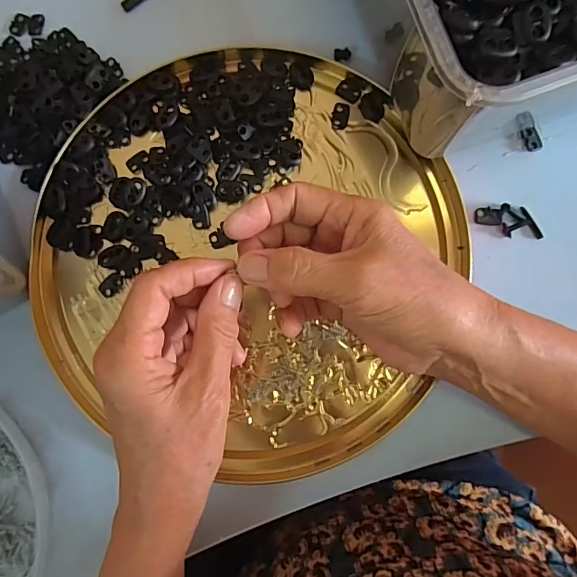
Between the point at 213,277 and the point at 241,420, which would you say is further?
the point at 241,420

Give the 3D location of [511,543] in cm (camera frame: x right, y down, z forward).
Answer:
(16.6, 19.0, 37.2)

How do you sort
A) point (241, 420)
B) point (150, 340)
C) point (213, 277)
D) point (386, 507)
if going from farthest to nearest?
point (386, 507), point (241, 420), point (213, 277), point (150, 340)

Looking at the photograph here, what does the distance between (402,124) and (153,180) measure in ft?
0.608

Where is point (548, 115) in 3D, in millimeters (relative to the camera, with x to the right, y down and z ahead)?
(183, -123, 339)

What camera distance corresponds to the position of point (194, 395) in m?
0.221

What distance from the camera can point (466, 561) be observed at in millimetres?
318

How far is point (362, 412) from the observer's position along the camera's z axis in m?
0.324

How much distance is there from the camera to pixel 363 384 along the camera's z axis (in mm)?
326

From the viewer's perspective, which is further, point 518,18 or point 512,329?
point 518,18

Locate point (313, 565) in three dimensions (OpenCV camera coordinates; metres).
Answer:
(0.017, 0.197, 0.346)

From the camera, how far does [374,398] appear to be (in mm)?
325

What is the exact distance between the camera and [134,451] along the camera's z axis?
0.219 meters

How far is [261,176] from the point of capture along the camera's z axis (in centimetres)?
33.8

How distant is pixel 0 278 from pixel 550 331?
0.339 meters

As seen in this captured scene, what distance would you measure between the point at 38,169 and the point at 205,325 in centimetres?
20.6

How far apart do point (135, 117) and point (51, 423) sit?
22.7 cm

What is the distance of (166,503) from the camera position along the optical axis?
0.719 ft

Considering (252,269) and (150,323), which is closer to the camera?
(150,323)

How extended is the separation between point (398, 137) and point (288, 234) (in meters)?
0.132

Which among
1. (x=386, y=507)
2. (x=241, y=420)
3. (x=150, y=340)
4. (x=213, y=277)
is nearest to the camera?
(x=150, y=340)

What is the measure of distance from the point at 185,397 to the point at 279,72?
0.250 m

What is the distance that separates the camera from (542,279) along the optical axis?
0.340 meters
